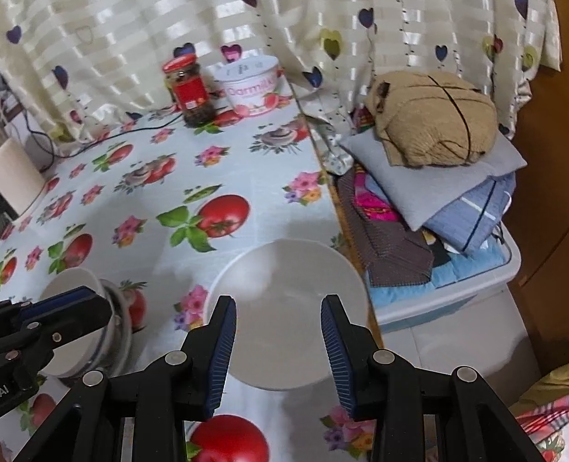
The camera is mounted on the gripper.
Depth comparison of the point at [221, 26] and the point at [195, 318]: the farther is the point at [221, 26].
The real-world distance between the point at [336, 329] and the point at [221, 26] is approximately 60.1 cm.
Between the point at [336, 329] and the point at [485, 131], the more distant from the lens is the point at [485, 131].
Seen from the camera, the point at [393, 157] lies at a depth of 52.8 cm.
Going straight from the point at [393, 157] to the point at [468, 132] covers 16.5 cm.
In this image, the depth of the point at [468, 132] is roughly 42.1 cm.
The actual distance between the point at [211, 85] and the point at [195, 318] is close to 50.9 cm.
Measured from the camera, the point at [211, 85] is 55.1 cm away.
